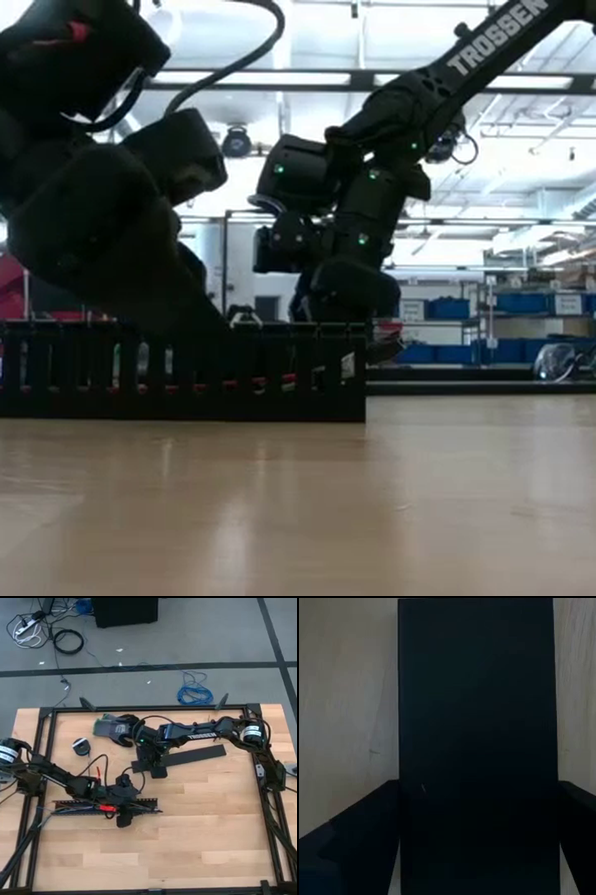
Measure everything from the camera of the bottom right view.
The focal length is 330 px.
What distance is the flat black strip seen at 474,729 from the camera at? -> 3.7in.
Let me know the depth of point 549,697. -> 3.7in.
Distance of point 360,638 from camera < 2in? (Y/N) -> N.
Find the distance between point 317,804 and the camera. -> 4.3in.
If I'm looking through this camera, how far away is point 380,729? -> 4.2in.
